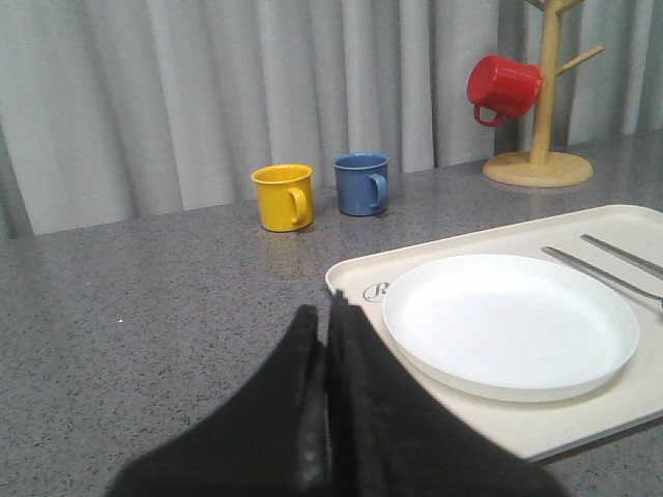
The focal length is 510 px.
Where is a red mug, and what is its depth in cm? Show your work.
Location: (502, 85)
Edge pixels: (468, 84), (533, 102)
Apparent size = sqrt((533 - 468)^2 + (102 - 84)^2) = 67 px
Real size: about 9.2 cm
Depth = focal length * real size / apparent size = 510 * 9.2 / 67 = 70.0 cm
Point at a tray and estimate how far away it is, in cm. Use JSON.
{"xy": [629, 401], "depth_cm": 32.2}
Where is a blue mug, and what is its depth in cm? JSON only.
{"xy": [363, 188], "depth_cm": 64.4}
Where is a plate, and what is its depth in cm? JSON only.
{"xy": [514, 328], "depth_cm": 39.9}
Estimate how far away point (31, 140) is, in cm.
65.5
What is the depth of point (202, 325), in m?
0.45
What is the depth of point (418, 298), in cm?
44.7
